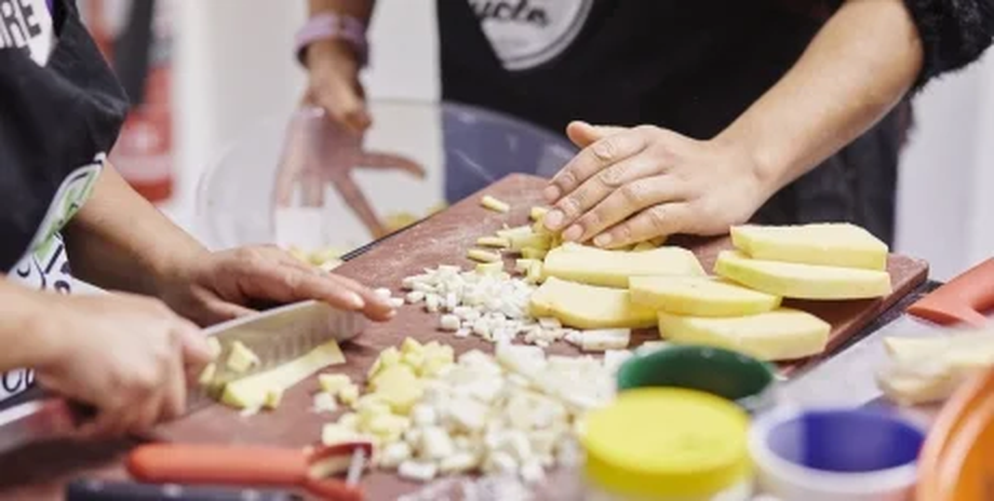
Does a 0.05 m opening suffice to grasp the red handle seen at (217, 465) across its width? yes
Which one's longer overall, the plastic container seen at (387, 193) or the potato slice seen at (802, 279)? the plastic container
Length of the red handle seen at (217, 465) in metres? 0.10 m
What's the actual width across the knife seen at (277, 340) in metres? 0.04 m
